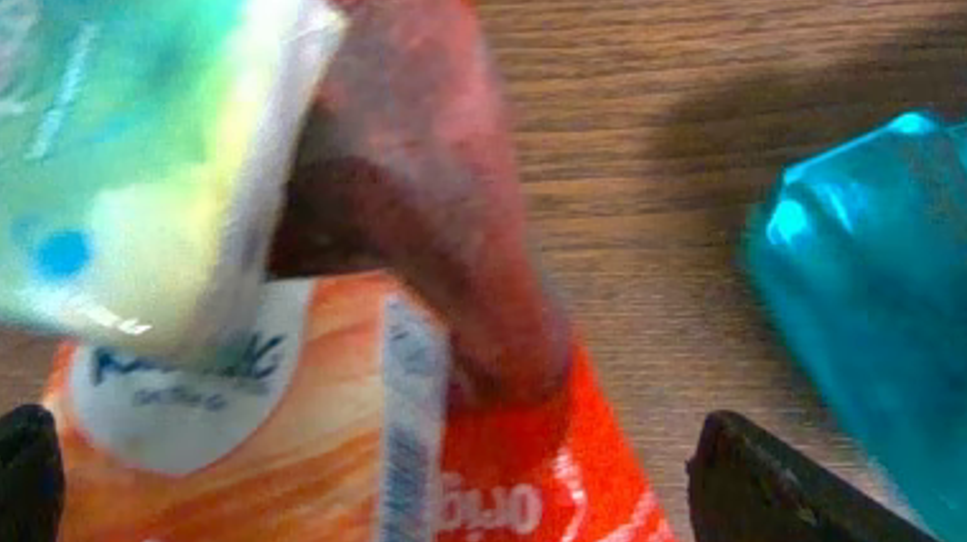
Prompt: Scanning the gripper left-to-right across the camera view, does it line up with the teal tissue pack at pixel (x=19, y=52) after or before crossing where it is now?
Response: before

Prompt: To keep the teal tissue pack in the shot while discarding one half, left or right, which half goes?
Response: right

